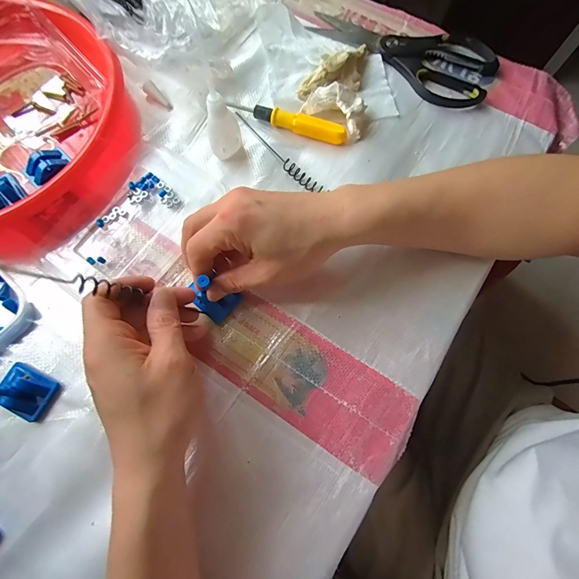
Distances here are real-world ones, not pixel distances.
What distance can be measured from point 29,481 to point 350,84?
480 millimetres

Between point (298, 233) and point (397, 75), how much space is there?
278 millimetres

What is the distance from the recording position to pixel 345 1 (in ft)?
1.33

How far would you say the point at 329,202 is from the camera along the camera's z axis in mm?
234

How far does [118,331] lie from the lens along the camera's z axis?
201 mm

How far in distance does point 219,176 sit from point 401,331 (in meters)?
0.24

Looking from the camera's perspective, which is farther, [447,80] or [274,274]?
[447,80]

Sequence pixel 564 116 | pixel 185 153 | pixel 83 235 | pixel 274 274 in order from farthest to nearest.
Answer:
pixel 564 116
pixel 185 153
pixel 83 235
pixel 274 274

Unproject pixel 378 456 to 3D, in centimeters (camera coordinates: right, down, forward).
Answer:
(7.0, 13.2, 24.9)

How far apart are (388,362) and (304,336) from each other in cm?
7.5

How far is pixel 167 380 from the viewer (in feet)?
0.63

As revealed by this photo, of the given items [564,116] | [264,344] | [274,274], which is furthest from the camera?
[564,116]

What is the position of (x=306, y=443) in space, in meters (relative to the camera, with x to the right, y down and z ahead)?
(0.014, 0.123, 0.252)

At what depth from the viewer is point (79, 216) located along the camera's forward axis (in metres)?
0.32

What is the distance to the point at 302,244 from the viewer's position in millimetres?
225

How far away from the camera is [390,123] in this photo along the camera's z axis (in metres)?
0.34

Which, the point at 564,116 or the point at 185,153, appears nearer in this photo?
the point at 185,153

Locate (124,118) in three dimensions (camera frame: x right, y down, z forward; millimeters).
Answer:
(-177, -183, 339)

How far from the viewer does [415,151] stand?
0.34m

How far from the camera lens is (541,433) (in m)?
0.32

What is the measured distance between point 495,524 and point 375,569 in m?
0.17

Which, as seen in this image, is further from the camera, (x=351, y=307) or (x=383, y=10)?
(x=383, y=10)

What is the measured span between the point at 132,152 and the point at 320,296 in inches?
9.98
